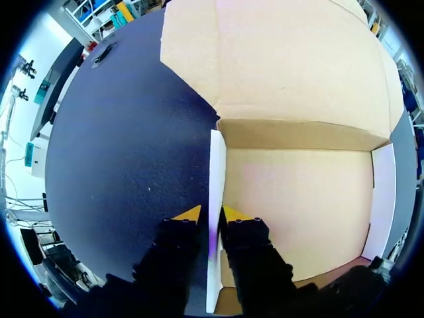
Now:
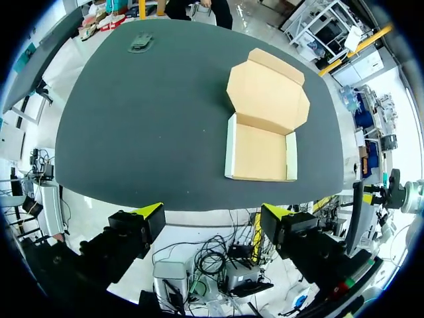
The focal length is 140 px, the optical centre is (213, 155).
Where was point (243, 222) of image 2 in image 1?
hidden
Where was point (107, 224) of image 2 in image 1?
hidden
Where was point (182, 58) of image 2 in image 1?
[140, 47]
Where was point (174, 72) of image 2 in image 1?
[121, 73]
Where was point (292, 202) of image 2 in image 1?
out of view
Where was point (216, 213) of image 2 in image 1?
hidden
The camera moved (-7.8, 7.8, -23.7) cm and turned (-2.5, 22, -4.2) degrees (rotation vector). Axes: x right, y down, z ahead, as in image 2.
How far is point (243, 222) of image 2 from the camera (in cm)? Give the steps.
Same point in image 1: hidden, so can't triangulate
Depth by eye ≈ 104.7 cm
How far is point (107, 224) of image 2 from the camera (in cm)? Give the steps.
Same point in image 1: hidden, so can't triangulate
Depth by eye ≈ 80.7 cm
